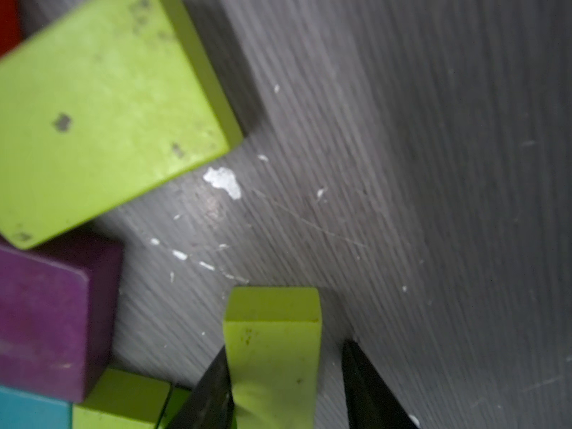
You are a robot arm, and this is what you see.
Q: Should the TCP slide left or right to align with the teal block at (16, 408)?
A: left
Q: What is the distance between the camera and the lime green block at (271, 322) (cm)? Leave out the unit.
A: 7
Q: Homework: in the wrist camera image, how far above or below the gripper axis is the teal block at (16, 408) (cm)? Leave out the unit. Use signs: + is up.
A: -1
Q: Please tell me if, in the camera image, the end effector must shift up or down to be aimed at the lime green block at (271, 322).
A: up
